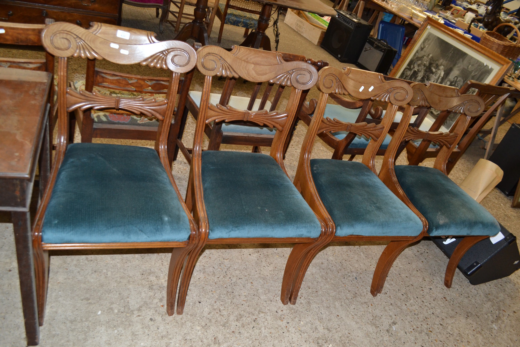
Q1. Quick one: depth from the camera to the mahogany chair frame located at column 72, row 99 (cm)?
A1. 157.5 cm

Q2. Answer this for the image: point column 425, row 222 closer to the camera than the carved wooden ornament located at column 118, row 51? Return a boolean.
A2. false

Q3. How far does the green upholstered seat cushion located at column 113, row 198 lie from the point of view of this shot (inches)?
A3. 58.2 in

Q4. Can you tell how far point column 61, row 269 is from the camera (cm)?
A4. 176.4 cm

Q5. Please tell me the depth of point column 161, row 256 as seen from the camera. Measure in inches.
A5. 75.5 in

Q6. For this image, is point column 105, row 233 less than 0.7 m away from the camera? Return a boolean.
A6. false

